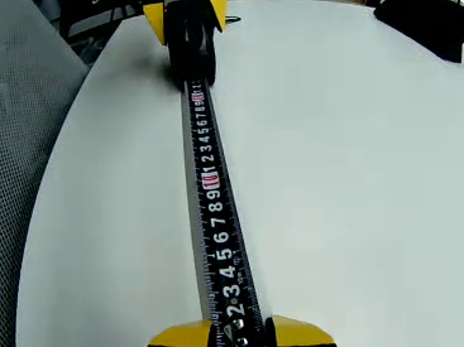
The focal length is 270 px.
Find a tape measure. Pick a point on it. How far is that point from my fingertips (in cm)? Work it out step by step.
Where the fingertips would meet: pixel (241, 317), depth ≈ 12.5 cm
Tape measure: pixel (221, 263), depth ≈ 13.1 cm
Forward = object depth - fingertip depth = 13.1 - 12.5 = 0.6 cm
Right of the fingertips ≈ -1.0 cm
Down from the fingertips ≈ -2.8 cm
Total distance = √(forward² + right² + down²) = √(0.6² + (-1.0)² + (-2.8)²) = 3.0 cm
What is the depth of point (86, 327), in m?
0.122
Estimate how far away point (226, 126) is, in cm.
21.5
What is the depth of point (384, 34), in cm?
38.5
